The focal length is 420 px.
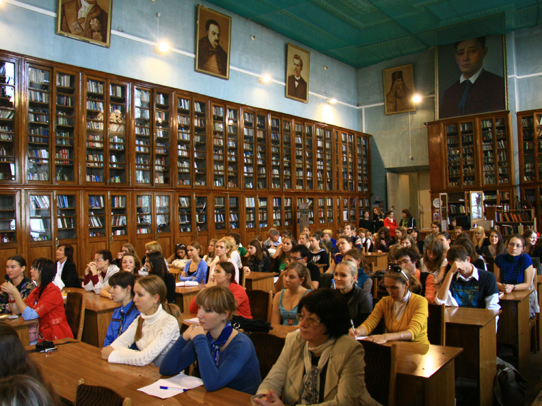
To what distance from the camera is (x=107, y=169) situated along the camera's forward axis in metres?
8.39

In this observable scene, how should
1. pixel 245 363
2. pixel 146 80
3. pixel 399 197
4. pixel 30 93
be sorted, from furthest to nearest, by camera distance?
pixel 399 197, pixel 146 80, pixel 30 93, pixel 245 363

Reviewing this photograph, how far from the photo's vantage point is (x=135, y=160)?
8875 millimetres

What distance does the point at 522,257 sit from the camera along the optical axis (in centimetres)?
471

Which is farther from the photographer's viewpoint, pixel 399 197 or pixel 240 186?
pixel 399 197

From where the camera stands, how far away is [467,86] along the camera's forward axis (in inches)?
550

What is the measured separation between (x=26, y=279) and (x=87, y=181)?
3662 millimetres

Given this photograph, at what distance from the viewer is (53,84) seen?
25.3ft

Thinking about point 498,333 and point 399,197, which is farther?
point 399,197

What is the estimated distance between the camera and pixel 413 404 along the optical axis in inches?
95.6

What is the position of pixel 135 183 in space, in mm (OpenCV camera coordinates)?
(-2845, -421, 8859)

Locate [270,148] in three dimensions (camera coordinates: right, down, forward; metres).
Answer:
(-0.01, -1.57, 12.09)

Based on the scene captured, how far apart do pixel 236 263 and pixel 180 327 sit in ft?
10.5

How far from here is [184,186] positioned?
32.1 ft

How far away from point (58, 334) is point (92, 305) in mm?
621

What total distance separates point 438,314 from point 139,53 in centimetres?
851

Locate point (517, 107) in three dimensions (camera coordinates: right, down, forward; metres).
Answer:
(7.90, -3.05, 13.47)

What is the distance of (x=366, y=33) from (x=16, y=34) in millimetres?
9381

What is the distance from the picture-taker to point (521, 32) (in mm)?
13531

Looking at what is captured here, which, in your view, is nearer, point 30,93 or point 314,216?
point 30,93

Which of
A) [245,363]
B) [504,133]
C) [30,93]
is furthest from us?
[504,133]

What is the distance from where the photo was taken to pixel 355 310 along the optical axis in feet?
11.1

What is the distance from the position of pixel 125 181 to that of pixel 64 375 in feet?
22.1
